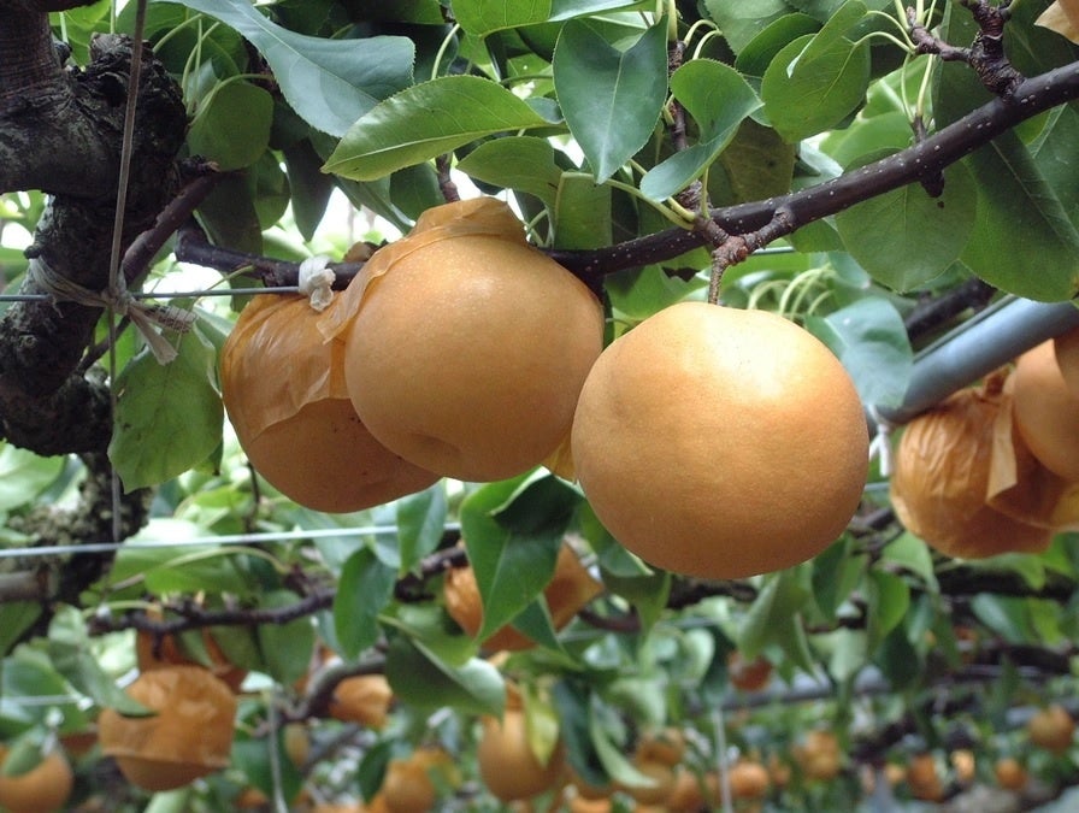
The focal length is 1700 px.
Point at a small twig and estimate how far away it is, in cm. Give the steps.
Position in the image: (213, 617)
Opposite edges: (88, 626), (331, 605)
Apparent size = sqrt((331 - 88)^2 + (626 - 605)^2) = 244 px
Actual size: about 17.1 cm
Depth = focal length * actual size / apparent size = 1700 * 17.1 / 244 = 119.1 cm
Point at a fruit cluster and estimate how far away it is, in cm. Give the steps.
Position in the image: (549, 396)
Opposite edges: (231, 339), (862, 459)
Apparent size = sqrt((862 - 231)^2 + (459 - 339)^2) = 642 px
Actual size: about 22.0 cm
Depth = focal length * actual size / apparent size = 1700 * 22.0 / 642 = 58.3 cm
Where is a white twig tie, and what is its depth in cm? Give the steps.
Position in the image: (119, 306)
Opposite edges: (29, 269), (183, 333)
Apparent size = sqrt((183 - 29)^2 + (333 - 269)^2) = 167 px
Actual size: about 6.5 cm
Depth = focal length * actual size / apparent size = 1700 * 6.5 / 167 = 66.2 cm
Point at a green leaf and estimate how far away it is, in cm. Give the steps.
Position in the image: (429, 125)
Opposite edges: (323, 166), (520, 99)
Apparent size = sqrt((520 - 323)^2 + (166 - 99)^2) = 208 px
Actual size: about 7.3 cm
Depth = focal length * actual size / apparent size = 1700 * 7.3 / 208 = 59.7 cm
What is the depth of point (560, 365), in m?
0.593
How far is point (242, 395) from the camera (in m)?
0.668
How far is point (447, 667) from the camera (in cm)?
116.0
